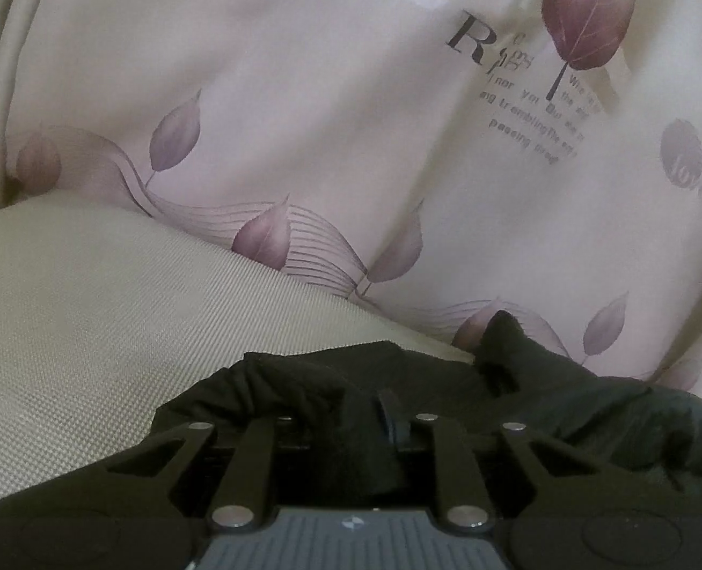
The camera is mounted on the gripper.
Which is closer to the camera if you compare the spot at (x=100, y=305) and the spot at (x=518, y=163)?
the spot at (x=100, y=305)
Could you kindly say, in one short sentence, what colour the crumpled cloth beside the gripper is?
The crumpled cloth looks black.
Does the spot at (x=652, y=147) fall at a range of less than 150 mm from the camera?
no
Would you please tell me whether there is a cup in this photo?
No, there is no cup.
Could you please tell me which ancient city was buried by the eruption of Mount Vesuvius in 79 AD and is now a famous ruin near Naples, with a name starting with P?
The city was Pompeii.
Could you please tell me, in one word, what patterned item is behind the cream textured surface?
Curtain
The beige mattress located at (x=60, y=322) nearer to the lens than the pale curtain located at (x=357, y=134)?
yes
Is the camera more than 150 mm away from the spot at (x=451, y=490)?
no
